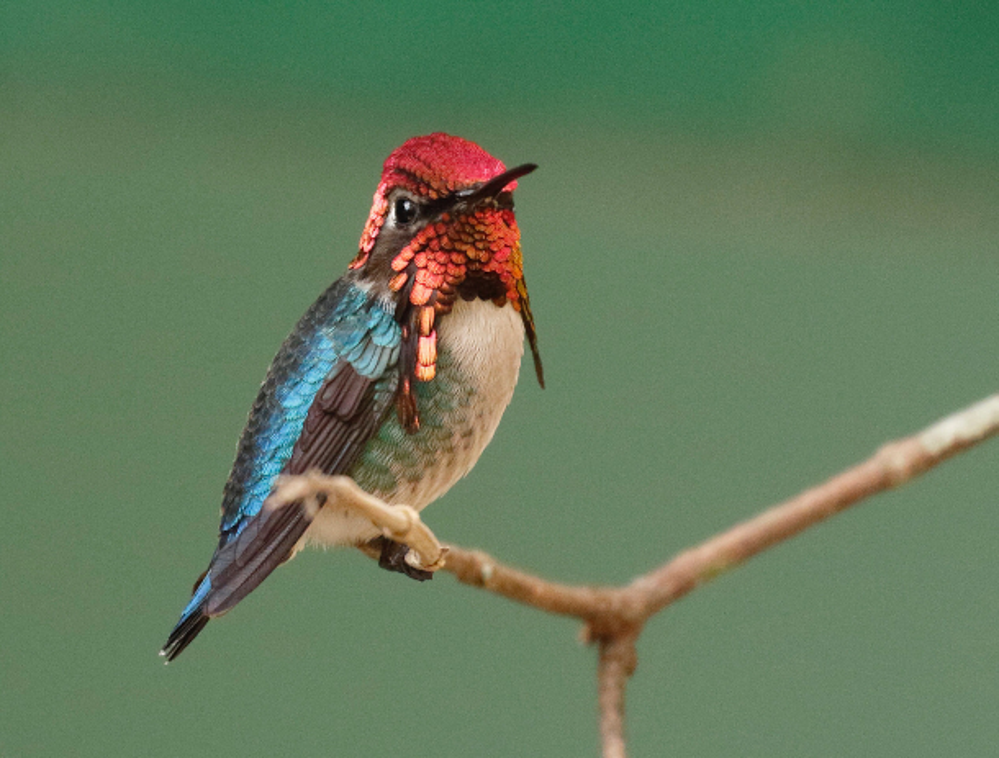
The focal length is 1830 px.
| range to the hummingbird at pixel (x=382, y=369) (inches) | 5.7 |
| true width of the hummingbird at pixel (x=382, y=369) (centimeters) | 1.7 |
